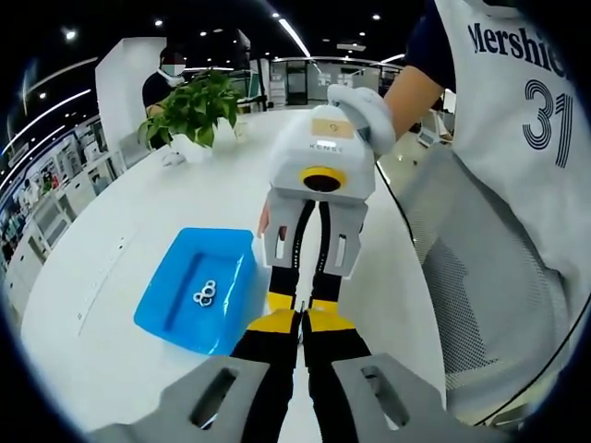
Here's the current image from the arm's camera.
Q1. How far would I have to move to get from the washers at (x=204, y=293) to the container at (x=174, y=305) in a straight line, in centimeters? Round it.
A1. 5 cm

Q2. Depth check: is the surface at (x=403, y=262) in front of the potted plant at (x=189, y=110) from the camera's point of view?
A2. yes

Q3. What distance separates the container at (x=174, y=305) from the camera, in centimeters? Round it.
A3. 22 cm

Q4. From where this photo was taken, how far away is the surface at (x=205, y=156), in centimeters? Round it.
A4. 66 cm

Q5. Please estimate how far the surface at (x=446, y=153) lies from the potted plant at (x=189, y=110). In centimeters, please. Round it.
A5. 68 cm

Q6. For this image, is the camera closer to the washers at (x=204, y=293) or not, when compared with the surface at (x=321, y=77)?
A6. yes

Q7. I want the one farther from the camera, the surface at (x=389, y=257) or the surface at (x=212, y=298).
A7. the surface at (x=389, y=257)

